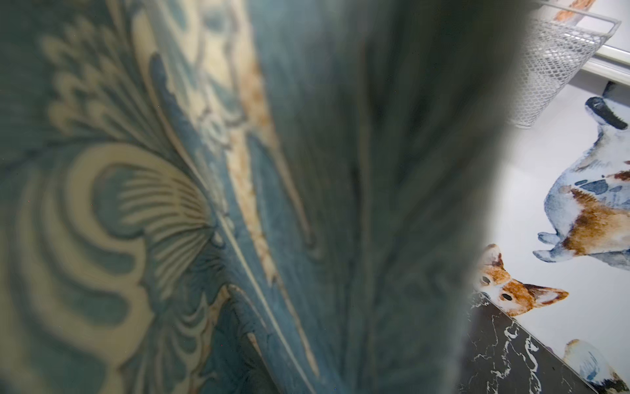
- direct distance point <536, 295>–point <387, 319> (inches): 25
- farther from viewpoint point <532, 366> vs point <387, 319>: point <532, 366>
- point <536, 295> camera range (inches): 18
- lens-to-point <523, 141> distance (inches): 16
- 3D dist point <501, 248> to point <480, 288> (inches): 5
- point <480, 288> depth estimate (inches): 21
